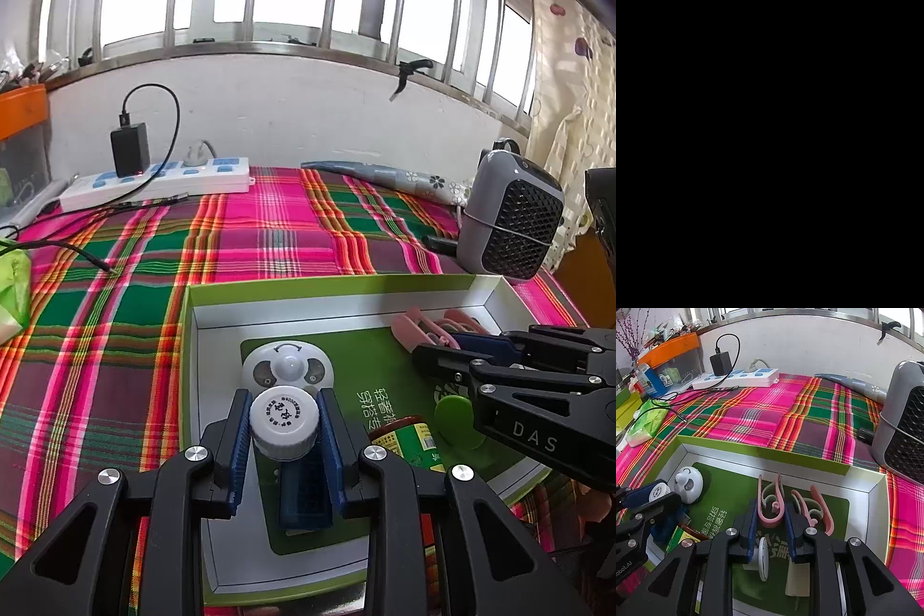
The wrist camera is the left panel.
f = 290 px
camera-to-green disc at 456,416 distance: 13 cm
camera-to-shallow green-rimmed box at 330,286 distance: 17 cm
camera-to-white cap at 285,421 distance: 10 cm
